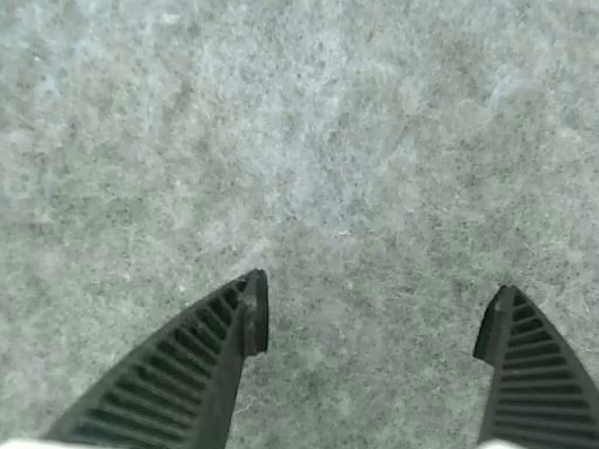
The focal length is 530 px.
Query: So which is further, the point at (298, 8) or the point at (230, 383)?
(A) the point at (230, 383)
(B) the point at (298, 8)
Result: B
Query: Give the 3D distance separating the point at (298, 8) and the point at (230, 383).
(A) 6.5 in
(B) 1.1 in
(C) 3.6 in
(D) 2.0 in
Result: C
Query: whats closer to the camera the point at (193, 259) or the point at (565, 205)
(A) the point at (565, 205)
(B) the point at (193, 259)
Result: B
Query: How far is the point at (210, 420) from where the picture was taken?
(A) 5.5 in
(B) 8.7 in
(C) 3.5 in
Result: C
